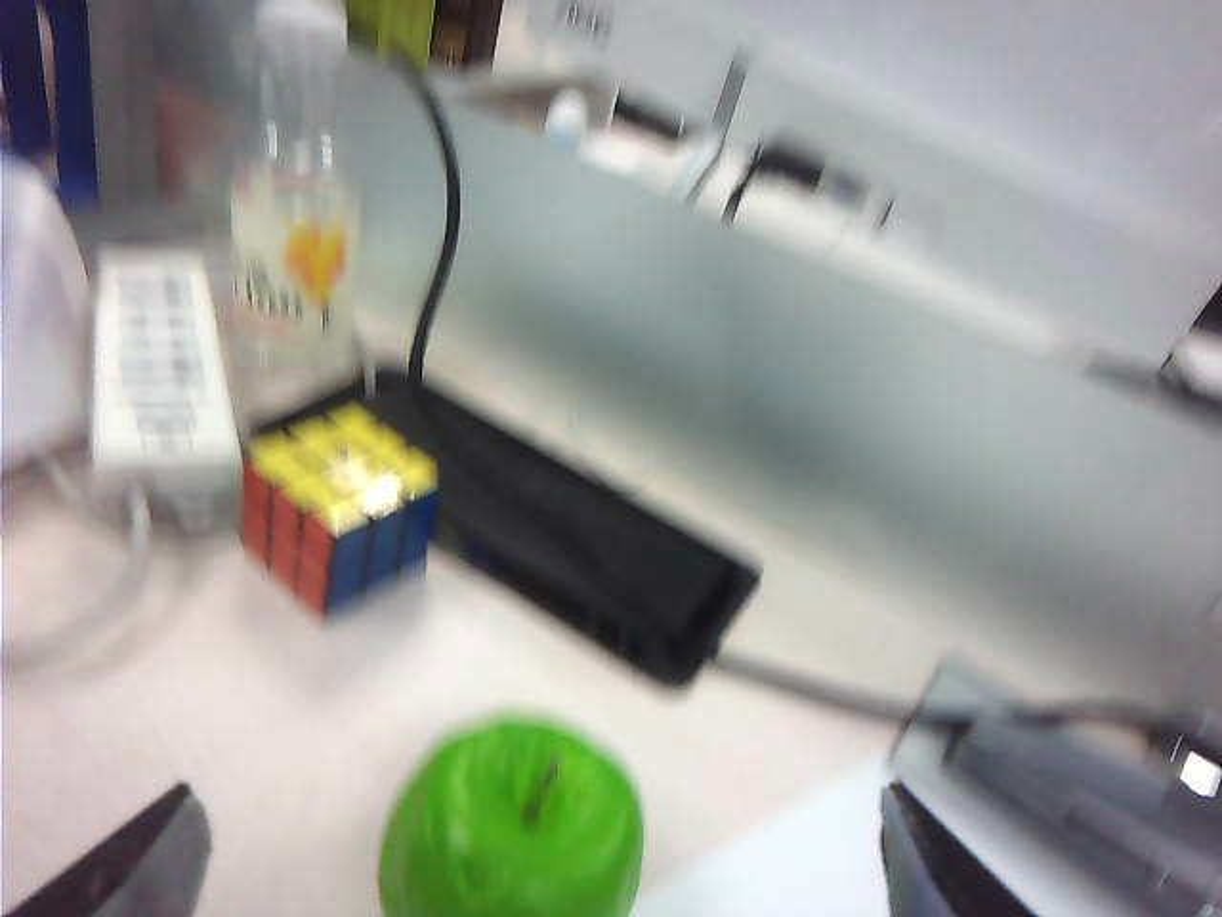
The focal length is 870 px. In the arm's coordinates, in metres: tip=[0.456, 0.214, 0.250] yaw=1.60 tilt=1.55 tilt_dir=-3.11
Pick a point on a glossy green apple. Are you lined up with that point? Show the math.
Glossy green apple: pixel (514, 818)
Spot straight below the gripper: below the picture
Offset right in the picture ~ 0.012 m
Offset up in the picture ~ 0.093 m
Picture right, in the arm's axes = (cos(yaw), sin(yaw)) = (cos(1.60), sin(1.60)) = (-0.029, 1.000)
Picture up, in the arm's axes = (-sin(yaw), cos(yaw)) = (-1.000, -0.029)
Move = offset right * picture right + offset up * picture up = 0.012 * (-0.029, 1.000) + 0.093 * (-1.000, -0.029) = (-0.093, 0.009) m
Target = tip + move = (0.456, 0.214) + (-0.093, 0.009) = (0.363, 0.223) m
Distance to move = sqrt((-0.093)**2 + 0.009**2) = 0.093 m
Lined up (within 0.02 m)? 0.093 >= 0.02, so no
